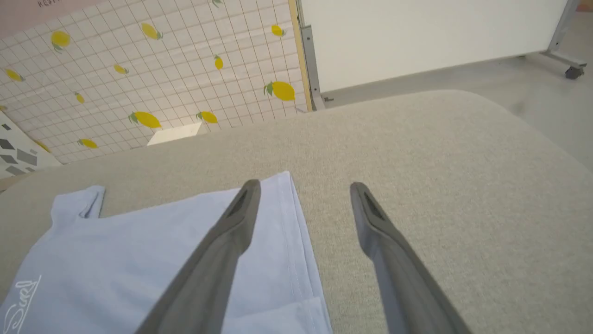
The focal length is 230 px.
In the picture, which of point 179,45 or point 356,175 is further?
point 179,45

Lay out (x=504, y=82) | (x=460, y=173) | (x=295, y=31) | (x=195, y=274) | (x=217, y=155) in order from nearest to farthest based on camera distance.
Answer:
(x=195, y=274) → (x=460, y=173) → (x=217, y=155) → (x=295, y=31) → (x=504, y=82)

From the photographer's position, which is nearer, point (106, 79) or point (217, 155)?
point (217, 155)

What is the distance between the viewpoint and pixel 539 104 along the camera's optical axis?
35.40 inches

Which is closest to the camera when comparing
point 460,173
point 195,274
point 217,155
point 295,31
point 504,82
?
point 195,274

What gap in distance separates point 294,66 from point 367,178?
0.668m

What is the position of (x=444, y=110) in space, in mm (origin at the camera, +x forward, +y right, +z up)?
(375, 244, 93)

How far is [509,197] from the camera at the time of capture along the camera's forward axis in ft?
0.797

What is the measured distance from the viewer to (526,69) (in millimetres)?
1104

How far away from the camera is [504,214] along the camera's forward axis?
23.1 cm

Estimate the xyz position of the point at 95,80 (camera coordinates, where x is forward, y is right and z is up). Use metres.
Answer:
(0.811, -0.740, 0.318)

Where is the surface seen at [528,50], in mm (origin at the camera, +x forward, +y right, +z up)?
(959, 1018, 512)

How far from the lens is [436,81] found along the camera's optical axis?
1067 millimetres

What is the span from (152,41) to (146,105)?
0.256m

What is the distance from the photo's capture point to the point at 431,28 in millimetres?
884

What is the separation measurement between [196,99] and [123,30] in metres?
0.302

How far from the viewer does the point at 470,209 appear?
0.239 meters

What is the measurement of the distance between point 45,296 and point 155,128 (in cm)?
84.3

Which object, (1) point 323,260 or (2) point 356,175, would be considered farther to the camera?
(2) point 356,175

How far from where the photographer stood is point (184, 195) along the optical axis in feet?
1.055

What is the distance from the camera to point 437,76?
105.0 centimetres

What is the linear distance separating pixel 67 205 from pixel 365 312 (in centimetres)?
45.8

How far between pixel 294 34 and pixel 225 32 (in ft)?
0.745
